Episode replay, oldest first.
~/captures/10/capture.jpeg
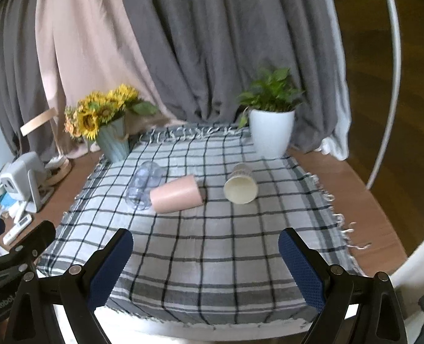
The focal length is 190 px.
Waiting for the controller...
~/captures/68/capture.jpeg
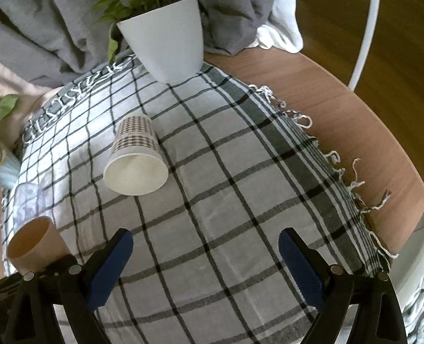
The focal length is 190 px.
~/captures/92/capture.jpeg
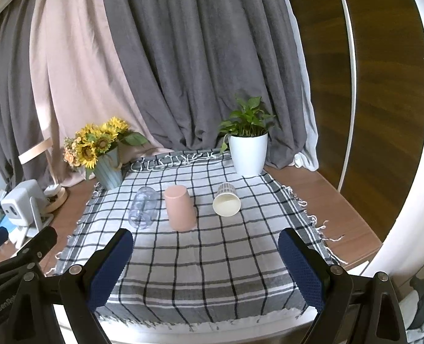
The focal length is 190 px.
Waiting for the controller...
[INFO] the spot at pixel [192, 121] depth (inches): 30
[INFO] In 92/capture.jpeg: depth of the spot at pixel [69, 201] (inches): 26
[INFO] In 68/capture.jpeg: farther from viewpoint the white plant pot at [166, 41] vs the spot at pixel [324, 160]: white plant pot at [166, 41]
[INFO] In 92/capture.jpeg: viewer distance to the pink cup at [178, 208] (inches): 18
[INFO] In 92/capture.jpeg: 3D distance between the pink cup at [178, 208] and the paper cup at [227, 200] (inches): 5
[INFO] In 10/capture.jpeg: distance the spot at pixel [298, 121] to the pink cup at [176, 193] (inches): 19
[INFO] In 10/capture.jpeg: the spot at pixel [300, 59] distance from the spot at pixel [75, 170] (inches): 37
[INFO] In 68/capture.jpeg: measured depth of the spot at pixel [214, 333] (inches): 5
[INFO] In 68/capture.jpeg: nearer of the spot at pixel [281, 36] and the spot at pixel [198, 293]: spot at pixel [198, 293]
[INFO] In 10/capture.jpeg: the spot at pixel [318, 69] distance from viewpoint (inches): 17
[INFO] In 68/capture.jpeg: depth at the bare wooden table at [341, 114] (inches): 9
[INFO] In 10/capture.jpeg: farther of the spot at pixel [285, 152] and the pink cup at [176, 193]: spot at pixel [285, 152]
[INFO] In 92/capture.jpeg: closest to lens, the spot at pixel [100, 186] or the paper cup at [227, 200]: paper cup at [227, 200]
